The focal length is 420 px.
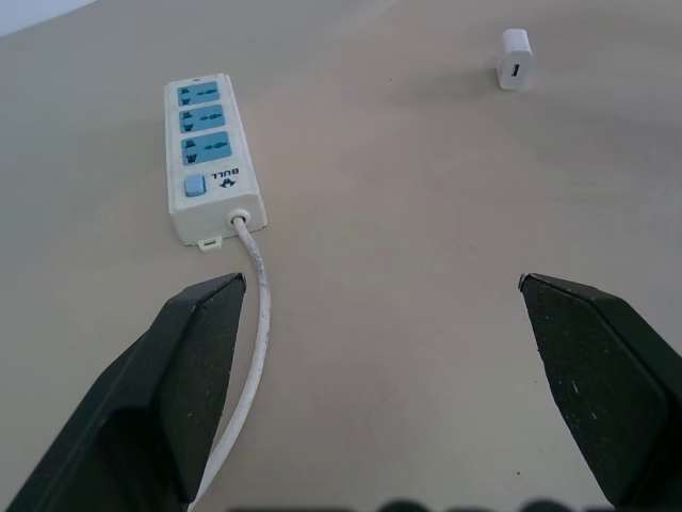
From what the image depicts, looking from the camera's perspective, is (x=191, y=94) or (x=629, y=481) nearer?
(x=629, y=481)

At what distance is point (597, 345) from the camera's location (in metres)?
0.072

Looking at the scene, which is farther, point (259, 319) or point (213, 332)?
point (259, 319)

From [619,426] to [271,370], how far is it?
0.173 meters

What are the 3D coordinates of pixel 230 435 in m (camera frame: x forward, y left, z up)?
(0.193, 0.051, -0.083)

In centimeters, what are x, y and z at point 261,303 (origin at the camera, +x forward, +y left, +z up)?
(24.4, 4.6, -2.7)

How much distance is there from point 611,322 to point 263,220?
0.230 metres

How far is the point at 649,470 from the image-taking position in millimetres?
61

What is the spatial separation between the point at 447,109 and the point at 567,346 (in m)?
0.329

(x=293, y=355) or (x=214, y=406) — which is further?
(x=293, y=355)

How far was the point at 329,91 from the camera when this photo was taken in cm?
39.7

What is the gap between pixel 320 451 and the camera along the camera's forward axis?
19.1 centimetres

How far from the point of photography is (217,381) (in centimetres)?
8.4

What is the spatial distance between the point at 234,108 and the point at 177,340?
27.6 centimetres

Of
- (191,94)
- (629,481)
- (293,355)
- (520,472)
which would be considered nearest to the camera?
(629,481)

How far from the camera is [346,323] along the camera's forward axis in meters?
0.234

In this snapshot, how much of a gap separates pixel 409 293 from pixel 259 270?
0.092 m

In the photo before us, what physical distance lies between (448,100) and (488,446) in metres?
0.299

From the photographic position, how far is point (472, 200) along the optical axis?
29.5cm

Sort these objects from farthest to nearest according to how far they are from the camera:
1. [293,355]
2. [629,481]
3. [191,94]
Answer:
[191,94] > [293,355] > [629,481]

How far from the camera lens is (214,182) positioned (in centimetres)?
25.6

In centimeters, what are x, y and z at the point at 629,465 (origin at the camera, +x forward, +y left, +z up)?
(6.5, -4.5, -3.3)

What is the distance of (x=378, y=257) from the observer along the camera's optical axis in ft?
0.868
